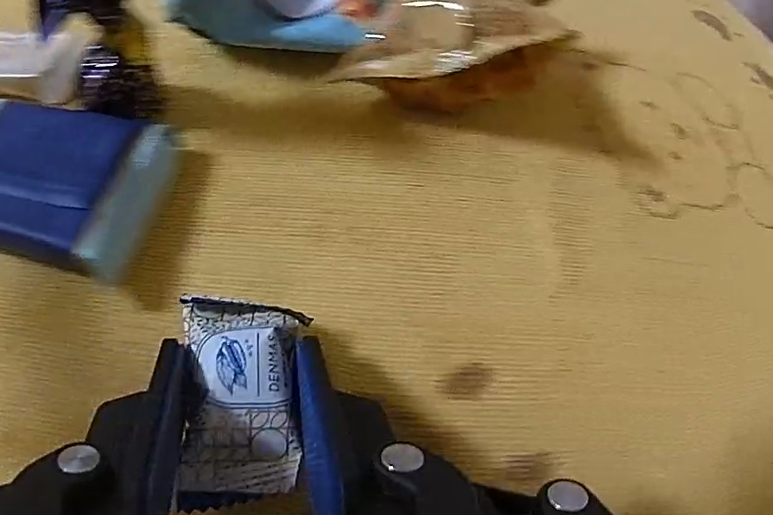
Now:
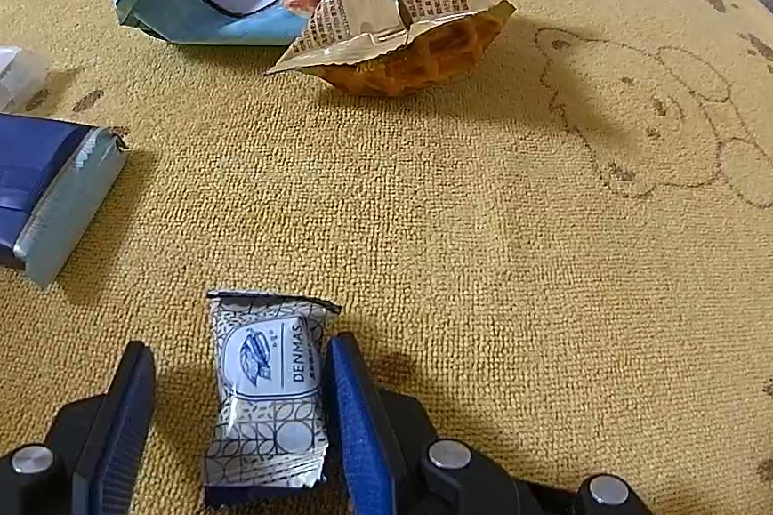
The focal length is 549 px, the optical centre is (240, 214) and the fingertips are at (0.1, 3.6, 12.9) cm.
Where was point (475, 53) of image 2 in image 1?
[533, 76]
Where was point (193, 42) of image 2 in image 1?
[244, 43]
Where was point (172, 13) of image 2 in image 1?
[223, 13]
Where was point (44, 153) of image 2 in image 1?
[100, 150]
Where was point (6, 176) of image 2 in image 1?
[59, 173]
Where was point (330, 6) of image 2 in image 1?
[393, 19]
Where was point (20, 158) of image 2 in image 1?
[73, 155]
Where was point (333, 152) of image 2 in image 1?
[393, 163]
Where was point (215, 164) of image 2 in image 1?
[276, 170]
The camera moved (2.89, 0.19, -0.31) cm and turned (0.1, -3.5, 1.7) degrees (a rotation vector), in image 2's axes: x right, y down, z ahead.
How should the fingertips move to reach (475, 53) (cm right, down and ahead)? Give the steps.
Match in image 1: (533, 76)
Lens distortion: too large to triangulate
Estimated depth ≈ 15.0 cm
Right of the camera ≈ 7.1 cm
Down from the camera ≈ -4.8 cm
From the fingertips = (right, down, depth) - fingertips = (7.1, -4.8, 15.0) - (0.1, 3.6, 12.9) = (7.0, -8.4, 2.1) cm
Between the fingers? no
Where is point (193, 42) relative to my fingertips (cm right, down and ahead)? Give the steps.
Match in image 1: (244, 43)
Lens distortion: small
With the camera's turn undone = (244, 43) rotated by (-0.1, 3.5, -1.7) degrees = (273, 43)
Shift in x = 273 - 193 = 80 px
Pixels from centre = 273 - 240 = 33 px
Depth = (focal length × move right - pixels from centre × move ahead) / shift = (549 × 2.89 - 33 × (-0.31)) / 80 = (1586.61 - (-10.23)) / 80 = 1596.84 / 80 = 20.0 cm
Right of the camera ≈ -1.8 cm
Down from the camera ≈ -6.5 cm
From the fingertips = (right, down, depth) - fingertips = (-1.8, -6.5, 20.0) - (0.1, 3.6, 12.9) = (-1.9, -10.1, 7.1) cm
Between the fingers? no
